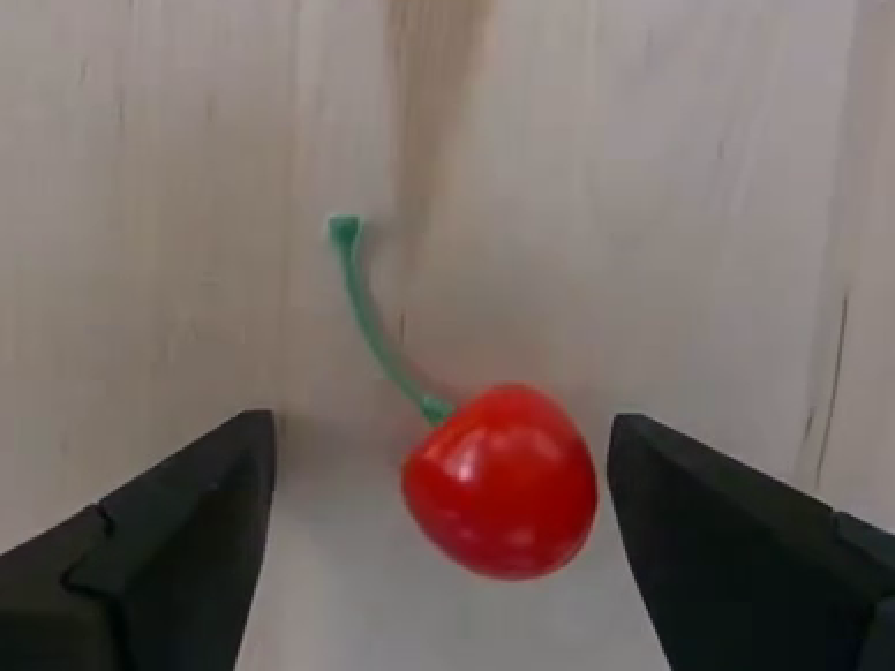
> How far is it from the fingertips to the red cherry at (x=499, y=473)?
13 millimetres, roughly.
